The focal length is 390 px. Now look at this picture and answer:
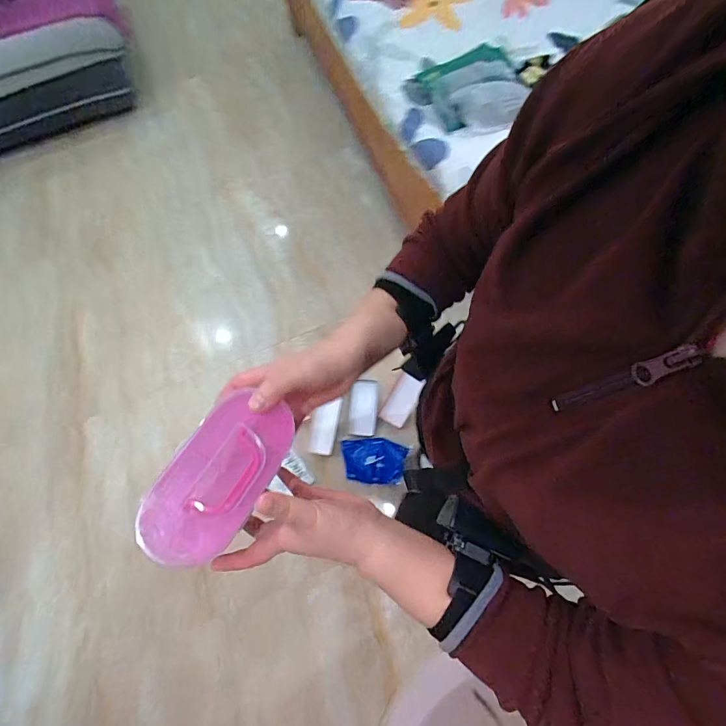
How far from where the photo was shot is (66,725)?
121.7cm

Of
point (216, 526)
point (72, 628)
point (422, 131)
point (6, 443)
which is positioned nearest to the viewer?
point (216, 526)

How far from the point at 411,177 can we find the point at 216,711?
1796 mm

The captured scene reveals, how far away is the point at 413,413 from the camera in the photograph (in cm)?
137.2

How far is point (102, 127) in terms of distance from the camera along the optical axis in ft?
6.443

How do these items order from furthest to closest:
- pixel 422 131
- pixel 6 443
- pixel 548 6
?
1. pixel 6 443
2. pixel 548 6
3. pixel 422 131

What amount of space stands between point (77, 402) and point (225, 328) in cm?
60.5

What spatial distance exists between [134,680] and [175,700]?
0.500 feet

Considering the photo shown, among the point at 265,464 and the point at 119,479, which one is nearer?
the point at 265,464

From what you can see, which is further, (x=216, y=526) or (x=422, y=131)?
(x=422, y=131)

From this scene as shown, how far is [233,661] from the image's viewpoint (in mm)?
1237

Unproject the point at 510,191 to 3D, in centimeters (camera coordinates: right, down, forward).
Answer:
(9.3, -10.8, 24.5)

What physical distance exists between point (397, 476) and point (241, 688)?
81.6cm

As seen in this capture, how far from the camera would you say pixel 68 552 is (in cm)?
136.9

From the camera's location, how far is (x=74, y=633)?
1.294m

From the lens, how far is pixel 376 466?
1.309 m

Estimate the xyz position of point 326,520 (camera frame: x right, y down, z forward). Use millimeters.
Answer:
(-28, 119, 295)

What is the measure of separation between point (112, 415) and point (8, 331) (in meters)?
0.811

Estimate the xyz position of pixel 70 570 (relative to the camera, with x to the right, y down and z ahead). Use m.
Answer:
(-1.016, 0.720, 1.350)

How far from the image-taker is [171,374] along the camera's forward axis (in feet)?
5.008

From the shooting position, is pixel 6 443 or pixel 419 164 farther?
pixel 6 443

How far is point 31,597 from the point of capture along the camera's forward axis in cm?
132.1

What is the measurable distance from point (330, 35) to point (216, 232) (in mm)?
856
